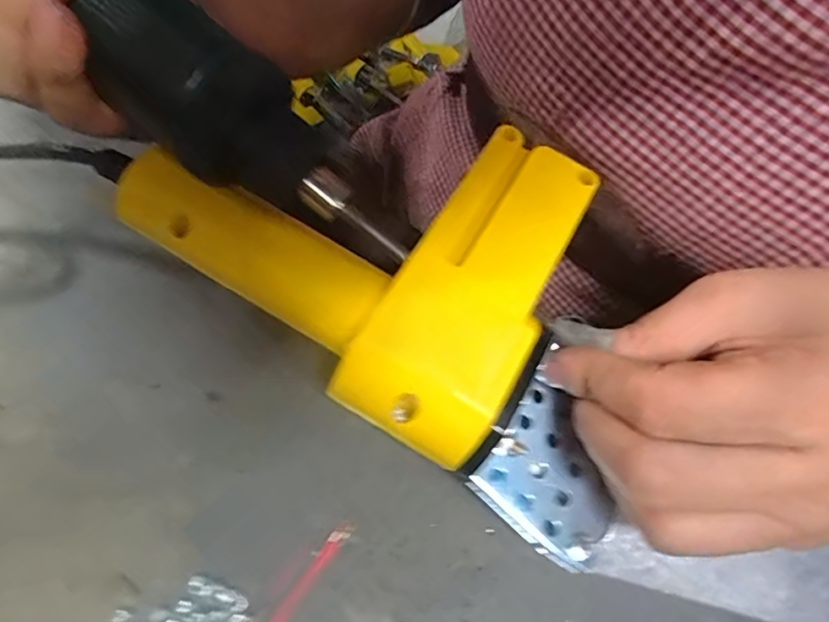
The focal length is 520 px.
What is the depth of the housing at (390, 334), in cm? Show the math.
Opposite edges: (130, 161), (614, 516)
True span ≈ 20.9 cm
Span in pixels = √((614 − 130)² + (516 − 161)²) = 600 px
Depth = focal length × true span ÷ span in pixels = 520 × 20.9 ÷ 600 = 18.1 cm
